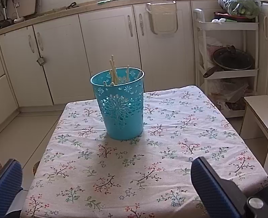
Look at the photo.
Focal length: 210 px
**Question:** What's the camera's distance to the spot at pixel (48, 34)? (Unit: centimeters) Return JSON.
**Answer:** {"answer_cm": 132.5}

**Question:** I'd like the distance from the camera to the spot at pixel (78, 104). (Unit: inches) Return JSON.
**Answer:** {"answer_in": 29.2}

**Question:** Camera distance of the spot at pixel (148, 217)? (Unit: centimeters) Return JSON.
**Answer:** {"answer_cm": 32.8}

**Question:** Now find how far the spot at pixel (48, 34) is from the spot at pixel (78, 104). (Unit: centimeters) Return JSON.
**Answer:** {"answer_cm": 87.2}

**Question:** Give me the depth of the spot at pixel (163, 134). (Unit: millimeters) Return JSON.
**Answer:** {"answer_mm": 542}

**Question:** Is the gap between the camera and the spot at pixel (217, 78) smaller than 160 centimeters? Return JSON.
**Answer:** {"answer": true}

